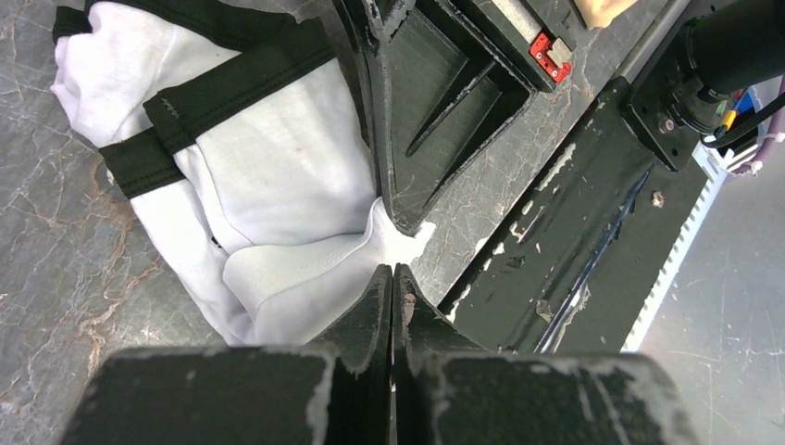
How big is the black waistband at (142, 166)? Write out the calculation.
Real size: about 2.1 cm
Edge pixels: (130, 137), (152, 190)
Apparent size = sqrt((152 - 130)^2 + (190 - 137)^2) = 57 px
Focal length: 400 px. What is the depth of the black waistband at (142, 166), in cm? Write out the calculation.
Distance = focal length * real size / apparent size = 400 * 2.1 / 57 = 14.7 cm
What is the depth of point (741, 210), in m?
0.328
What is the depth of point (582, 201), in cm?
26.1
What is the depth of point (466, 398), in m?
0.031
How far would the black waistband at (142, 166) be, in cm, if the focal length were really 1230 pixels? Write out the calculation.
Distance = focal length * real size / apparent size = 1230 * 2.1 / 57 = 45.3 cm
